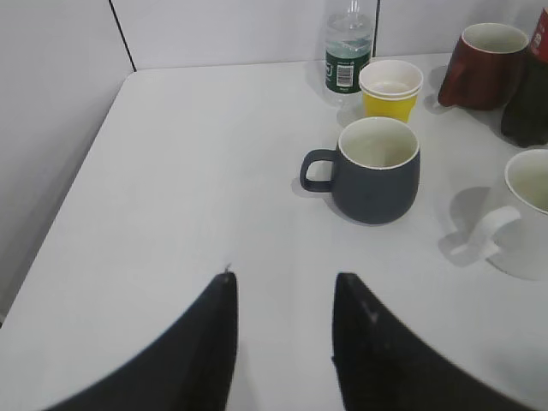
1. Which is the far one, the spot at <419, 51> or the spot at <110, 259>?
The spot at <419, 51>.
2. Which sits closer to the camera, the spot at <534, 38> or the spot at <231, 42>, in this frame?
The spot at <534, 38>.
3. Quick one: depth of the spot at <195, 311>?
About 9.4 centimeters.
